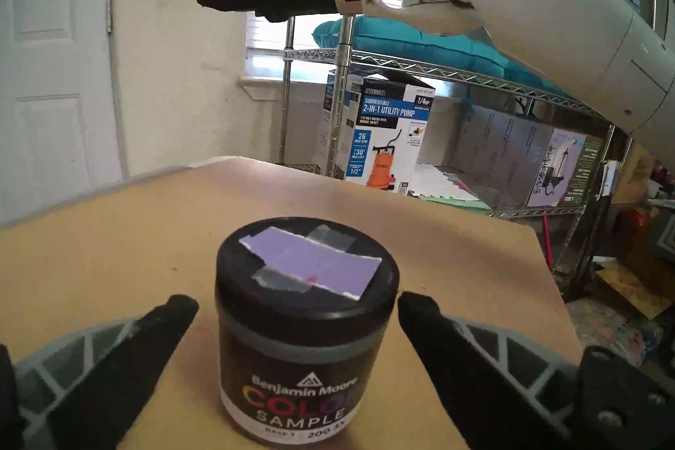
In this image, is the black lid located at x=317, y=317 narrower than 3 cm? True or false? false
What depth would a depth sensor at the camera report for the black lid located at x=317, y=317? 9 cm
